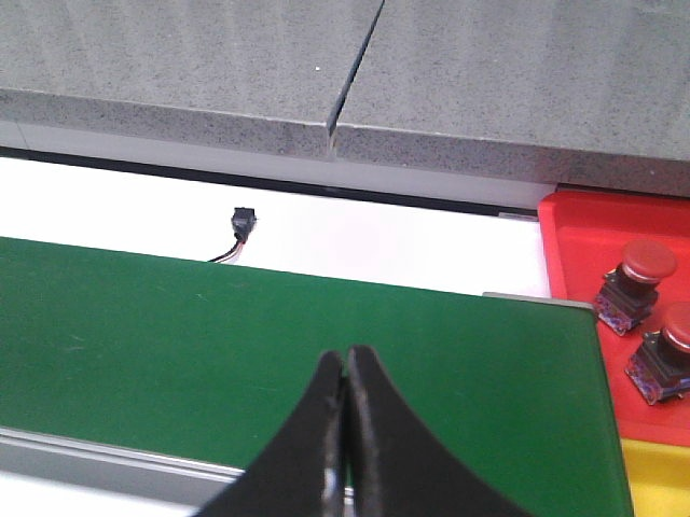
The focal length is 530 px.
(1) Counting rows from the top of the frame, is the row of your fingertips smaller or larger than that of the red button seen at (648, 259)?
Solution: larger
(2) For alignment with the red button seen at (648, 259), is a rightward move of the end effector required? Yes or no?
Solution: yes
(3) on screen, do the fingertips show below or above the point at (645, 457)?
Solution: above
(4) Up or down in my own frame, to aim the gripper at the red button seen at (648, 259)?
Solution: down
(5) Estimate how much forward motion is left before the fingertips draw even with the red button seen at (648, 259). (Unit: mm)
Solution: 271 mm
